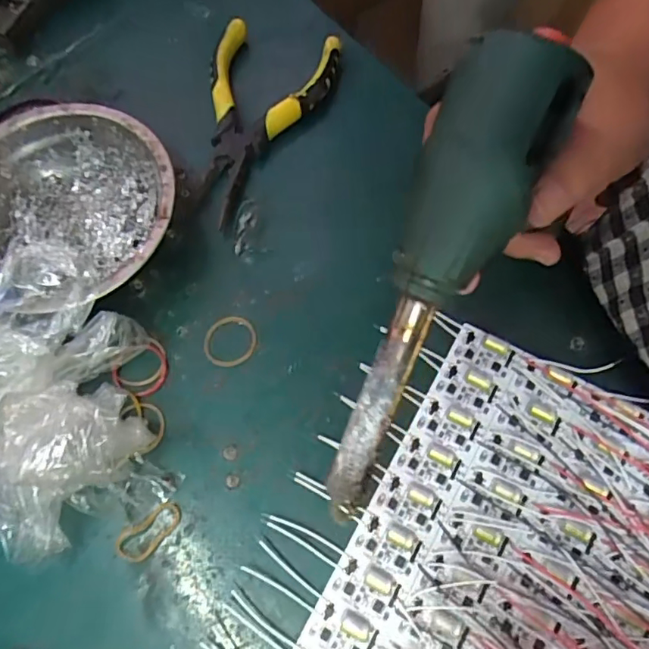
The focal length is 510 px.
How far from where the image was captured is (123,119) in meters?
0.291

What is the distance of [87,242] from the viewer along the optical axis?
28.7 cm

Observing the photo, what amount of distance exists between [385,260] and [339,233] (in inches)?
1.28

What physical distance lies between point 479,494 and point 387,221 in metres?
0.164

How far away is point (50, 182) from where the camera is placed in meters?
0.310

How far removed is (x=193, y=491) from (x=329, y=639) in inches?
3.76

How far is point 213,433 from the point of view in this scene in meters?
0.267

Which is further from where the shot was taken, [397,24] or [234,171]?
[397,24]

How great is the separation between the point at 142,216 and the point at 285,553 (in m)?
0.206

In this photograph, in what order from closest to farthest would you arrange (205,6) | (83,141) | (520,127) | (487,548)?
(520,127)
(487,548)
(83,141)
(205,6)

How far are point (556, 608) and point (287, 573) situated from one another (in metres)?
0.125

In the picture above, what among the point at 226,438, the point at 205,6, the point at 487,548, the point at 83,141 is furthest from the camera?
the point at 205,6

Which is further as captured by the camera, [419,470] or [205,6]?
[205,6]

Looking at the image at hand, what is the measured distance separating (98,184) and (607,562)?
343mm

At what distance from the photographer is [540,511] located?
9.59 inches

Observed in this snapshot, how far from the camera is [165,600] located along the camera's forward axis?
0.235 meters

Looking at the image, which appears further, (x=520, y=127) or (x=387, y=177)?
(x=387, y=177)

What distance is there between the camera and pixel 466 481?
0.253 m

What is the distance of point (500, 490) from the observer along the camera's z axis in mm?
246

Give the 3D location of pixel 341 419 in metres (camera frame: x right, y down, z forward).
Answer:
(0.008, 0.050, 0.266)

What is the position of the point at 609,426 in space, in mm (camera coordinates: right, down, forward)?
(144, 53, 260)

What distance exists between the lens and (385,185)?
1.069 ft

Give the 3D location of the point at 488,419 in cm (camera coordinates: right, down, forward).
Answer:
(8.5, 5.0, 26.4)
